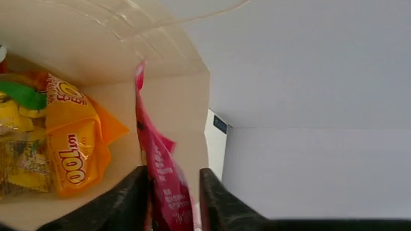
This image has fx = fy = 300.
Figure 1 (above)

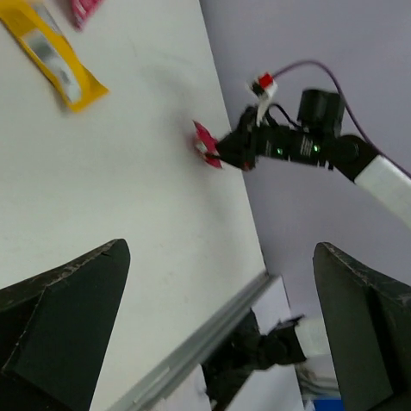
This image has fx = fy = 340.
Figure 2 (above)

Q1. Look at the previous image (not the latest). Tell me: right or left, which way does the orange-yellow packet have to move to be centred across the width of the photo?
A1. right

